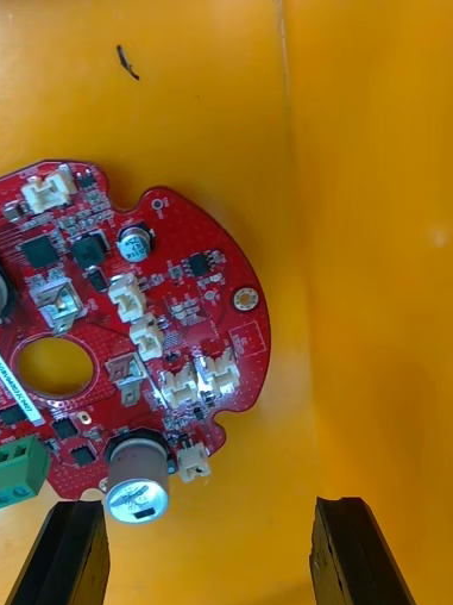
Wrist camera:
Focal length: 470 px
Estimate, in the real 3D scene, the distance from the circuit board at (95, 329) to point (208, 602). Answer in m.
0.133
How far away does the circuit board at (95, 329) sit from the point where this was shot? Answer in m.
0.110
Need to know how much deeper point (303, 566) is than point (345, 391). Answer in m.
0.059
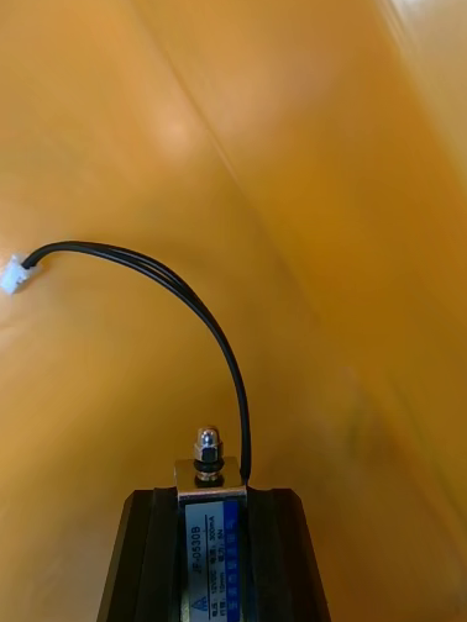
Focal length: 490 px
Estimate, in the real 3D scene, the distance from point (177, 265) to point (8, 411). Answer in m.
0.051
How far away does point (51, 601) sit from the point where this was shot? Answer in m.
0.118
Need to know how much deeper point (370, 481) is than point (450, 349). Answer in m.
0.049
